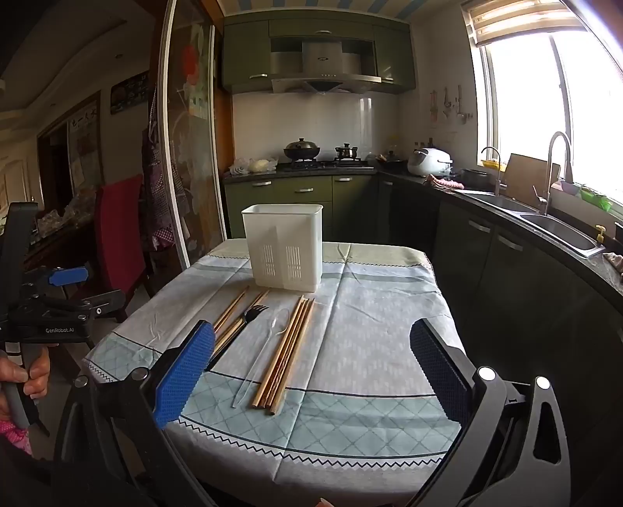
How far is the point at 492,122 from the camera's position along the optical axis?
1114mm

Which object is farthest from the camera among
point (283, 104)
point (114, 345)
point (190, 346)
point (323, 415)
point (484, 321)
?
point (283, 104)

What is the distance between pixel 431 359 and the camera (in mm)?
87

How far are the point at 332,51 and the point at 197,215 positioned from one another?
1.821m

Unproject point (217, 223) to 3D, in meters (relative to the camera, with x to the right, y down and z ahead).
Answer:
(-0.693, -0.260, 1.719)

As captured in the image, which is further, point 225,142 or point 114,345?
point 225,142

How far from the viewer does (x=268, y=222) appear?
411 mm

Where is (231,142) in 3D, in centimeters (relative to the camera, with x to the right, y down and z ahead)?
(-75.1, -110.5, 204.6)

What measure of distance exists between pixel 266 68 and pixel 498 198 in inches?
76.76

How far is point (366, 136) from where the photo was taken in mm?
2183

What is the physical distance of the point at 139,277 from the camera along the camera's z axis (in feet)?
3.782

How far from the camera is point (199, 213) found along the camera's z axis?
1.320 meters

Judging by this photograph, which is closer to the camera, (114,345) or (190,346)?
(190,346)

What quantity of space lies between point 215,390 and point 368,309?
27.8 cm

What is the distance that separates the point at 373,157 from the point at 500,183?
1.422m

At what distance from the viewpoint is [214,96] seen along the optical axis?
4.935 ft

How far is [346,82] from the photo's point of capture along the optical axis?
5.344 ft

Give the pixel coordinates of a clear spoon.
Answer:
(264, 346)
